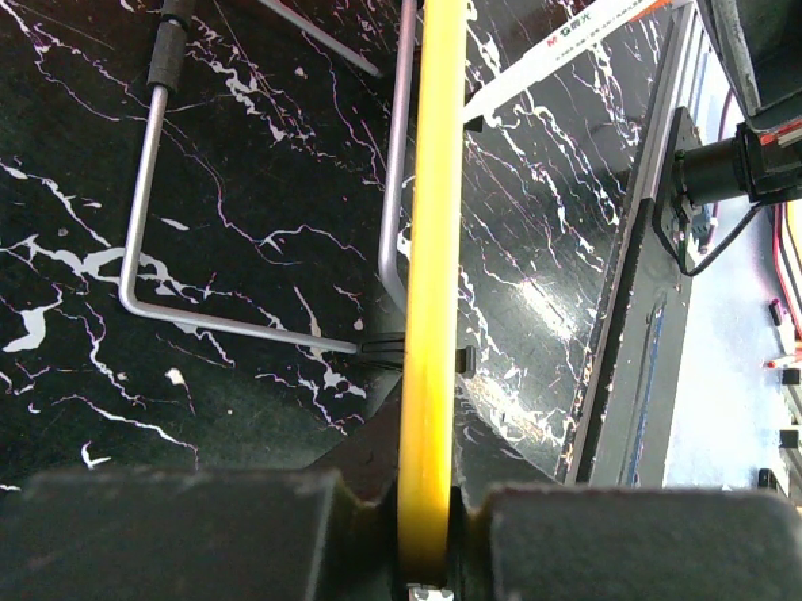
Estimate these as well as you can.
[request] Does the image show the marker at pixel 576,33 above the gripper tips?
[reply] yes
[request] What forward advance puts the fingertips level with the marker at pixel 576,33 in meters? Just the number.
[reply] 0.101
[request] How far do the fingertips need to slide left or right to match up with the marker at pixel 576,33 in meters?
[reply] 0.047 right
